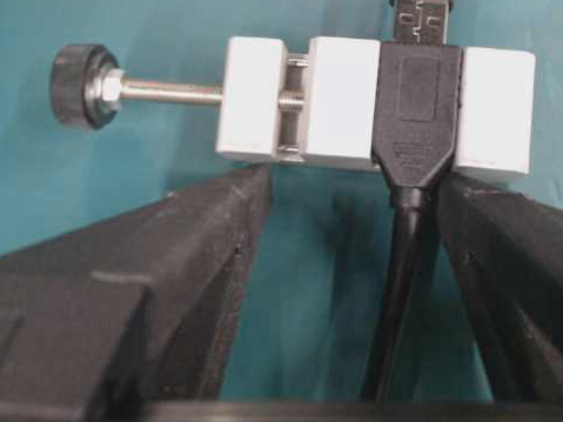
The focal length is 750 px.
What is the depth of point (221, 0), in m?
0.198
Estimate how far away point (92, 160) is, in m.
0.181
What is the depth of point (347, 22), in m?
0.193
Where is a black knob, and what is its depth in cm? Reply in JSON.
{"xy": [80, 64], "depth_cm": 16.6}
